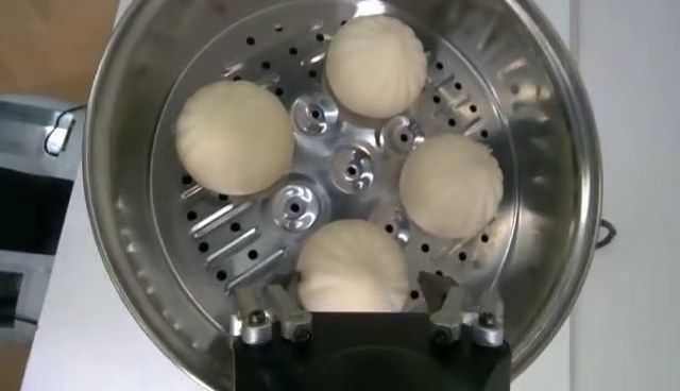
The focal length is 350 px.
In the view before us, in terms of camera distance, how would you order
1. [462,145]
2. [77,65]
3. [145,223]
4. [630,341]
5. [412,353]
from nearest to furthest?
[412,353] < [145,223] < [462,145] < [630,341] < [77,65]

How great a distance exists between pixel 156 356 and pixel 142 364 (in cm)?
1.5

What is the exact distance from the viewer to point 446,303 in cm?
16.6

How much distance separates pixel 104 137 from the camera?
0.570ft

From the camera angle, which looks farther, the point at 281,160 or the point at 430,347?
the point at 281,160

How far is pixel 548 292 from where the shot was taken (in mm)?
208

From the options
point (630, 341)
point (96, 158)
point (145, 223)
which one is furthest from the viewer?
point (630, 341)

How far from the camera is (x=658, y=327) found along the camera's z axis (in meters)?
0.452

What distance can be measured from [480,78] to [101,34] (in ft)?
4.077

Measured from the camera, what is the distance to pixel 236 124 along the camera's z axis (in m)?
0.203

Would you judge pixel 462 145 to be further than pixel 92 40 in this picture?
No

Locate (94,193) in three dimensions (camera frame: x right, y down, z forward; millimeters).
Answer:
(-122, -2, 169)

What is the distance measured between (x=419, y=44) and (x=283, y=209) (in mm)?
152

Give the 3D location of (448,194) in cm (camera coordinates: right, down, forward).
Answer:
(6.9, -0.1, 23.0)

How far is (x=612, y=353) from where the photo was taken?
0.434m

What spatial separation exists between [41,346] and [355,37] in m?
0.407

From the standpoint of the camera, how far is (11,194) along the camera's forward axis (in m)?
0.703

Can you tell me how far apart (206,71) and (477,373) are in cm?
23.0

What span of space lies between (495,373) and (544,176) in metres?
0.154

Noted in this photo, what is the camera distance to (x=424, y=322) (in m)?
0.156

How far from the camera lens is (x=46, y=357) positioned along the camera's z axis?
33.6cm

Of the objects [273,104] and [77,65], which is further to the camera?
[77,65]

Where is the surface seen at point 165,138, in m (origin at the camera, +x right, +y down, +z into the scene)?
(-0.114, -0.037, 0.220)
